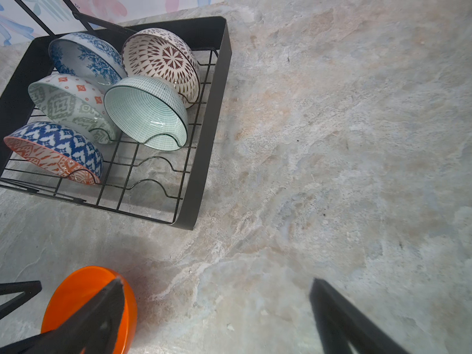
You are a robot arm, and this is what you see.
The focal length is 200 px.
Question: Compared with the blue-white bowl at pixel [84, 57], is the dish rack at pixel [159, 193] down or up in the picture?
Answer: down

Question: Would a rightward motion of the gripper carry it away from the blue-white bowl at pixel [84, 57]? Yes or no?
Answer: yes

Question: On the image's horizontal axis, does the blue-white bowl at pixel [84, 57] fall left or right of the dish rack at pixel [159, 193]?
Answer: left

Question: Would the fingertips end up beyond the blue-white bowl at pixel [84, 57] if the gripper moved forward exactly 8.8 inches? Yes or no?
Answer: no

